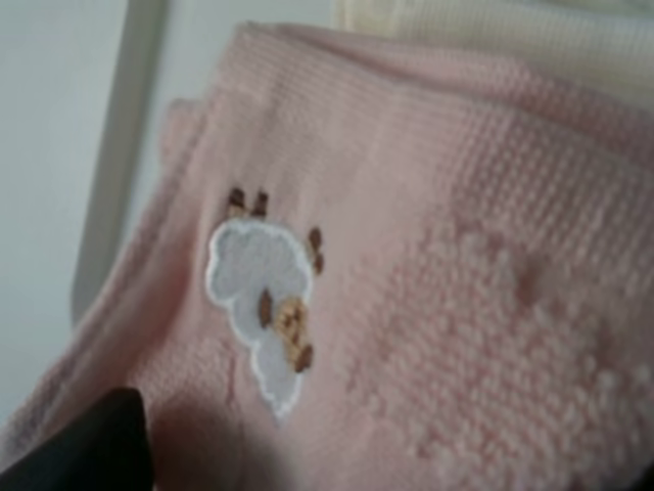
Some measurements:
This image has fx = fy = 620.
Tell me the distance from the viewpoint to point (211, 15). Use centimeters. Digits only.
21.8
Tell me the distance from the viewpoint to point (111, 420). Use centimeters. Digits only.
10.3
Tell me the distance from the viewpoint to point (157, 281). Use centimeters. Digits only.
12.8
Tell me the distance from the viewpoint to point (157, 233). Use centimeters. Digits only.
12.9
